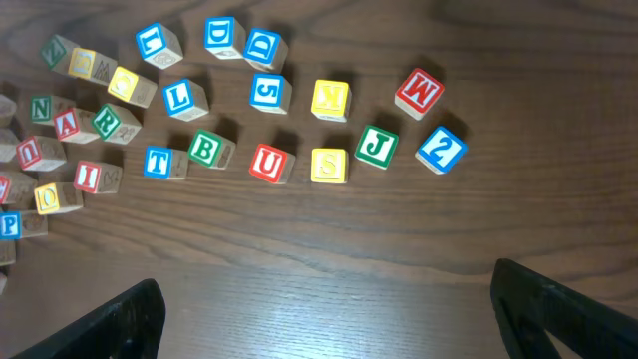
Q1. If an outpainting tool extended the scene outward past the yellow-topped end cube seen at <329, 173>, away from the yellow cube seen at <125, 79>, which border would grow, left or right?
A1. right

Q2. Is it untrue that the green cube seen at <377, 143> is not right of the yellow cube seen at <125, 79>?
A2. yes

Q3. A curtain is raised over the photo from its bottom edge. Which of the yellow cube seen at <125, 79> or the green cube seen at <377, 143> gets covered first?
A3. the green cube

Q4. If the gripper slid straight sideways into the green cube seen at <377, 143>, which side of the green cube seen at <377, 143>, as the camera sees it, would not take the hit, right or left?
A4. right

